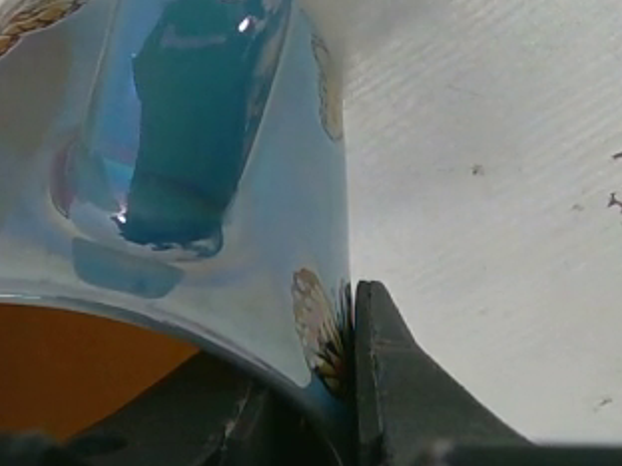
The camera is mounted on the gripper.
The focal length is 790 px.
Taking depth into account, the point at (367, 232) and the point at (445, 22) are 2.6 inches apart.
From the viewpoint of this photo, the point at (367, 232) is 8.8 inches away.
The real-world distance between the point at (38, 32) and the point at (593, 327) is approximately 7.3 inches.
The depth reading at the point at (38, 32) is 5.1 inches.
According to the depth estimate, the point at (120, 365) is 6.1 inches from the camera.
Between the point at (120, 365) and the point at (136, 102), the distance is 3.2 inches.
